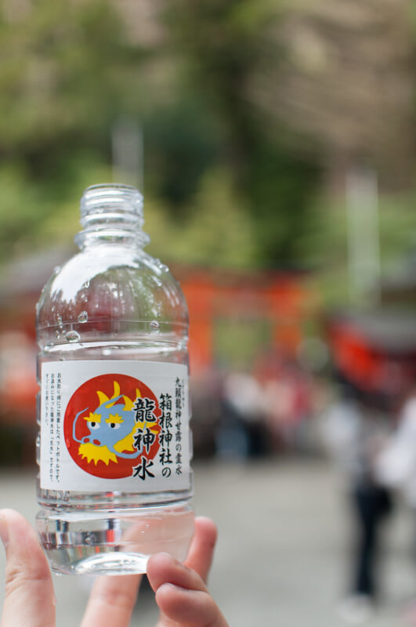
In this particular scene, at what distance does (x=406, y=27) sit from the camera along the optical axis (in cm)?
1828

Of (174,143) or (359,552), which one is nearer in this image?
(359,552)

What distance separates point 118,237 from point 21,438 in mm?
10359

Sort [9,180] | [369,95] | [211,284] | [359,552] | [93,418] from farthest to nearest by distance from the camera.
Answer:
[9,180]
[369,95]
[211,284]
[359,552]
[93,418]

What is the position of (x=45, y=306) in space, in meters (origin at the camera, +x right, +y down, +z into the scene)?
(-0.41, -0.02, 1.77)

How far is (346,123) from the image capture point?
2312 cm

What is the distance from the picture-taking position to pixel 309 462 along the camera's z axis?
12.5 metres

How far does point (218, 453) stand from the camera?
40.8 ft

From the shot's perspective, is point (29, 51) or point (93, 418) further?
point (29, 51)

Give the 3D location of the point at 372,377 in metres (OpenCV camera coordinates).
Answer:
(2.25, 0.87, 9.55)

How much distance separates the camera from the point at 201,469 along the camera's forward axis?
11359 millimetres

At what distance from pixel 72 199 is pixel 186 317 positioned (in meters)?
26.6

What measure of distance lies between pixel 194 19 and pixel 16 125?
29.1 feet

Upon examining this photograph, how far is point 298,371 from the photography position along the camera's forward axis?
49.4ft

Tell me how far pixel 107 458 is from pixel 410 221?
28.8 meters

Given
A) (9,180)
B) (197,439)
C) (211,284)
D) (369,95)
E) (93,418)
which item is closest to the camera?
(93,418)

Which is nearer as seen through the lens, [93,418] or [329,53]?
[93,418]

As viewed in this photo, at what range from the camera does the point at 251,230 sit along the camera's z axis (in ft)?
100

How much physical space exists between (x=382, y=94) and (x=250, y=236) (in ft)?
36.0

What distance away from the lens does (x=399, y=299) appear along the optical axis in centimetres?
1040

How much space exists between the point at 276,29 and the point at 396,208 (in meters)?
8.97

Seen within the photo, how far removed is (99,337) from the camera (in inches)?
73.7

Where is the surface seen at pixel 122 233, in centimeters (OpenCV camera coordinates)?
(-21, -20, 175)
